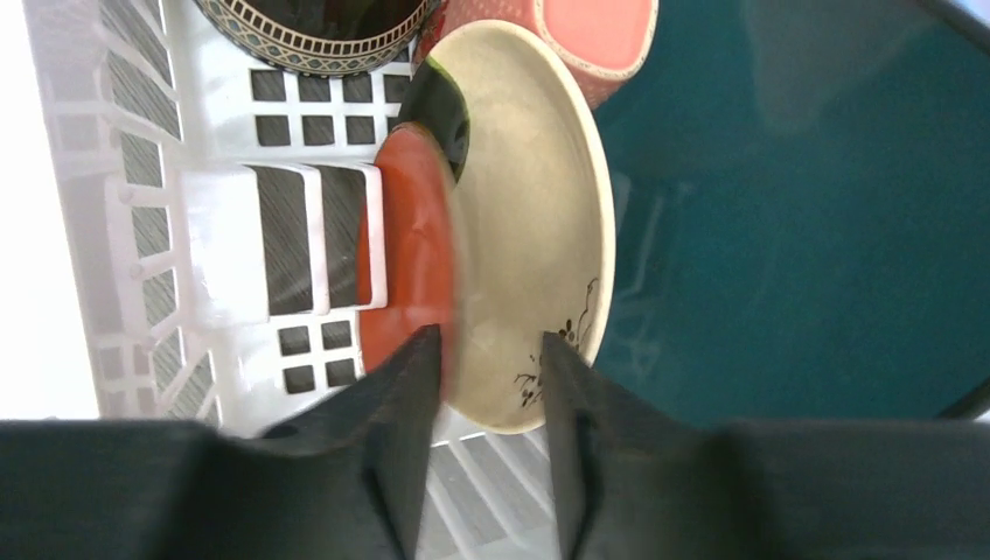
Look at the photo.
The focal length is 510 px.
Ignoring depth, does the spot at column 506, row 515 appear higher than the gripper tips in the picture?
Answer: No.
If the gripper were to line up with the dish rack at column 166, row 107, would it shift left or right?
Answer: Left.
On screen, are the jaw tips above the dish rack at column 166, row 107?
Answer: No.
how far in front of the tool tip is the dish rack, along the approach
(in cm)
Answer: Approx. 8.0 cm.
